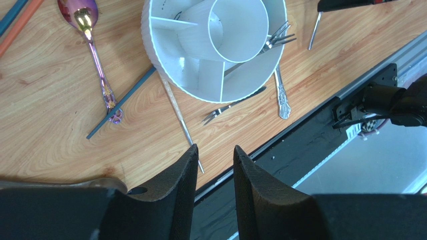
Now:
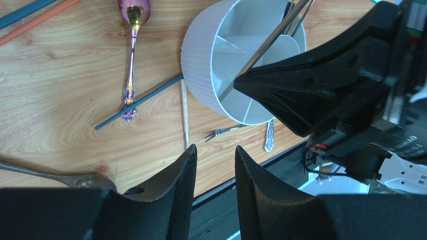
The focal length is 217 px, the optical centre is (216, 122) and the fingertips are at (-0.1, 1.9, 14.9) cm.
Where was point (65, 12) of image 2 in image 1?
[19, 39]
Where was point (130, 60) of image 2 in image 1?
[97, 66]
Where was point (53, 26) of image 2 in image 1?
[14, 55]
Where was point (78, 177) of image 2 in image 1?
[89, 182]
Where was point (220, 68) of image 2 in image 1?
[186, 47]
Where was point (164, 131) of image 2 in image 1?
[158, 124]
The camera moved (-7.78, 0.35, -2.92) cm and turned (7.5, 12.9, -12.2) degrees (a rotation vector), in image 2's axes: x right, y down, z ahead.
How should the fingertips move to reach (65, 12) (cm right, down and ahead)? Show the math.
Match in image 1: (19, 39)
Lens distortion: small
Without the rotation = (19, 39) rotated by (-7.5, -12.9, 12.2) degrees = (-50, 0)
Disparity in x = -50 − 65 = -115 px
Pixels from centre = -50 − 216 = -266 px
Depth = (focal length × move right − pixels from centre × move ahead) / disparity = (217 × (-7.78) − (-266) × (-2.92)) / (-115) = (-1688.26 − 776.72) / (-115) = -2464.98 / (-115) = 21.4 cm
Right of the camera ≈ -15.0 cm
Down from the camera ≈ -10.9 cm
From the fingertips = (right, down, depth) − fingertips = (-15.0, -10.9, 21.4) − (-0.1, 1.9, 14.9) = (-14.9, -12.8, 6.5) cm
Between the fingers? no
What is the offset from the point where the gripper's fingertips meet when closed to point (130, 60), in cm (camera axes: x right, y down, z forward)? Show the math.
Match in image 1: (97, 66)
Lens distortion: small
Without the rotation = (97, 66) rotated by (-7.5, -12.9, 12.2) degrees = (44, 57)
Disparity in x = 44 − 130 = -86 px
Pixels from centre = 44 − 216 = -172 px
Depth = (focal length × move right − pixels from centre × move ahead) / disparity = (217 × (-7.78) − (-172) × (-2.92)) / (-86) = (-1688.26 − 502.24) / (-86) = -2190.5 / (-86) = 25.5 cm
Right of the camera = (x − centre x) × depth / focal length = (130 − 216) × 25.5 / 217 = -10.1 cm
Down from the camera = (y − centre y) × depth / focal length = (60 − 122) × 25.5 / 217 = -7.3 cm
From the fingertips = (right, down, depth) − fingertips = (-10.1, -7.3, 25.5) − (-0.1, 1.9, 14.9) = (-10.0, -9.2, 10.6) cm
Between the fingers? no
